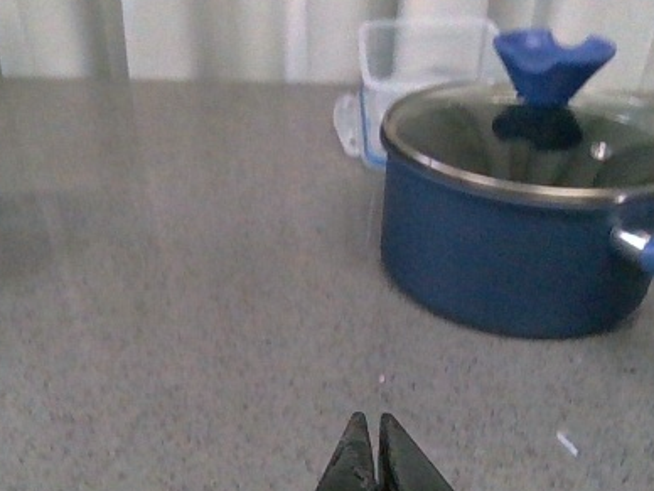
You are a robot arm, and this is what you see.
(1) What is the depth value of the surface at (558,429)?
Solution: about 0.297 meters
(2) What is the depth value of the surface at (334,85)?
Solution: about 0.743 meters
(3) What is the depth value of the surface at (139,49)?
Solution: about 0.739 meters
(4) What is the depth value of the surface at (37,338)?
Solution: about 0.345 meters
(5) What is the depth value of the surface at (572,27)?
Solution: about 0.724 meters
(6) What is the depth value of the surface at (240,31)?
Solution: about 0.744 meters
